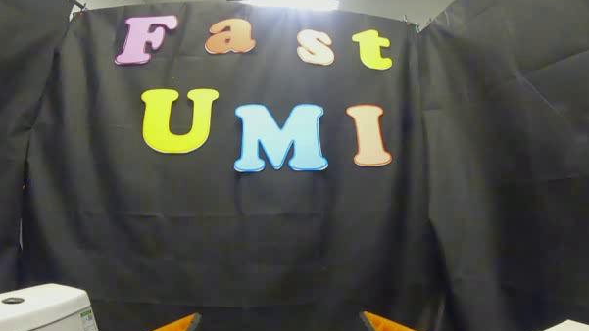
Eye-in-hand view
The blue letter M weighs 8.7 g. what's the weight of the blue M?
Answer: 8.7 g
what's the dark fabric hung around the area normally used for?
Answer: It's normally used as a backdrop or curtain to block off whatever is behind it.
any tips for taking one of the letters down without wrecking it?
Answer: Peel it off slowly from an edge while supporting the rest, so it doesn't bend or tear.
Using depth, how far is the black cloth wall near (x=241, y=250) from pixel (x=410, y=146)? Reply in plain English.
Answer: roughly 790 mm
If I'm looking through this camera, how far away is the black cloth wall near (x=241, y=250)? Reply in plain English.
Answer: That's 1057 mm.
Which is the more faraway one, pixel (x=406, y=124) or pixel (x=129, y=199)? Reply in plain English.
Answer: Pixel (x=406, y=124) is the farther one.
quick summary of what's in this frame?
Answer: Colorful cutout letters spelling "Fast UMI" on a black cloth backdrop, with two orange gripper tips at the bottom edge and part of a white object in the lower left corner.
